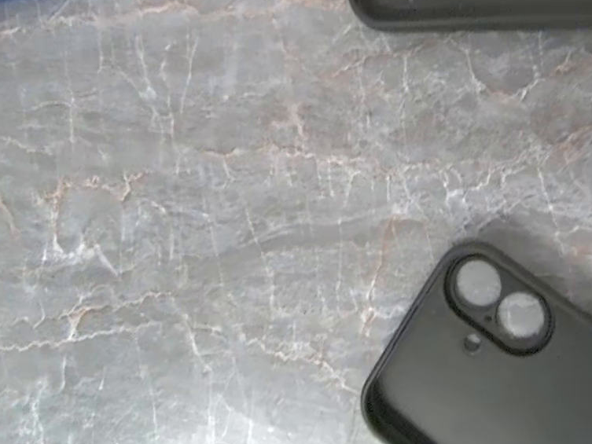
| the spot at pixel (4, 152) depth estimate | 26 centimeters |
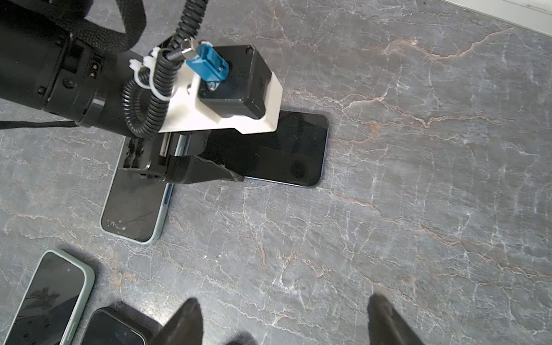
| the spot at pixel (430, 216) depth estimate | 23 centimeters |
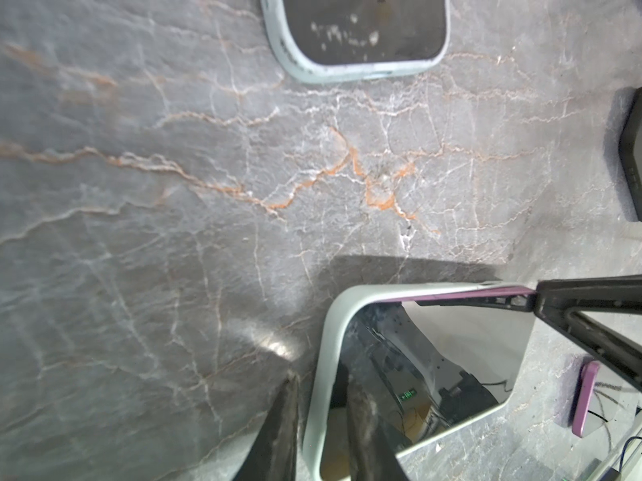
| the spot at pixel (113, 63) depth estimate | 6 centimeters |
